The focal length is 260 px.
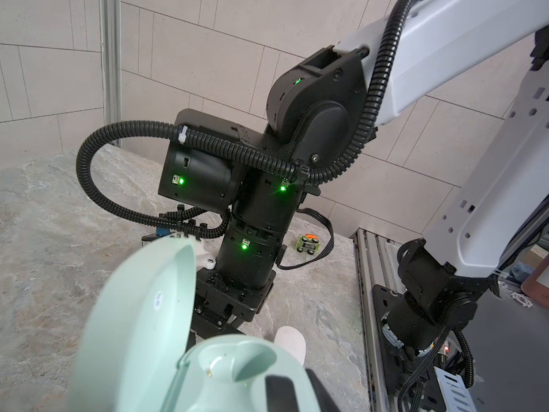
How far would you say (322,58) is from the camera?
22.3cm

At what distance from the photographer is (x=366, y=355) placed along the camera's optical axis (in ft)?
1.272

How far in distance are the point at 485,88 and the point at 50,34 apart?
854 mm

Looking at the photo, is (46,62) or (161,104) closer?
(46,62)

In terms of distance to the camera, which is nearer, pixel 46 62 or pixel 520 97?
pixel 520 97

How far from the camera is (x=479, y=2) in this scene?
200mm

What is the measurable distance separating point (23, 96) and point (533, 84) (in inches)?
30.15

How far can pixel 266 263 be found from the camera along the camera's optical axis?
248 millimetres

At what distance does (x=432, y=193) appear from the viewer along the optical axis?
65.9 centimetres

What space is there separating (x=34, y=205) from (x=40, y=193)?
0.128 feet

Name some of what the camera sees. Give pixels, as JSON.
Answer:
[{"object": "open mint charging case", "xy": [203, 369]}]

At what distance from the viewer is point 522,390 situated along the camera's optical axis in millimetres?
425

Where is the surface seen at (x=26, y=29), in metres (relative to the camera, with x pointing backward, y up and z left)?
(-0.467, 0.309, 0.465)

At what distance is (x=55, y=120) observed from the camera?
1.859ft

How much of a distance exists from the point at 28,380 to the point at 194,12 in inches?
26.73

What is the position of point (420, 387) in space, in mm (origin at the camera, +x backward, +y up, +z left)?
(-349, -220, -186)

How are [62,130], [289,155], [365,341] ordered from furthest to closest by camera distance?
[62,130], [365,341], [289,155]

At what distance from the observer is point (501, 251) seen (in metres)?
0.309
